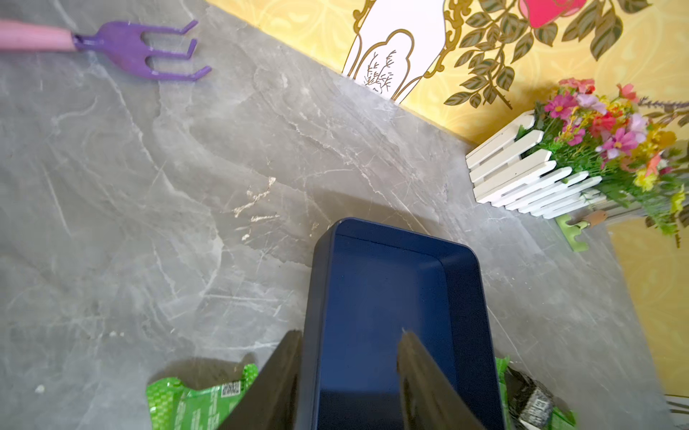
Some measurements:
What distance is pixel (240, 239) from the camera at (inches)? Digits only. 9.7
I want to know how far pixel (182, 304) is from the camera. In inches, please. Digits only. 8.2
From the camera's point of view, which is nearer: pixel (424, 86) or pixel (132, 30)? pixel (132, 30)
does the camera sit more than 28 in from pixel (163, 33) no
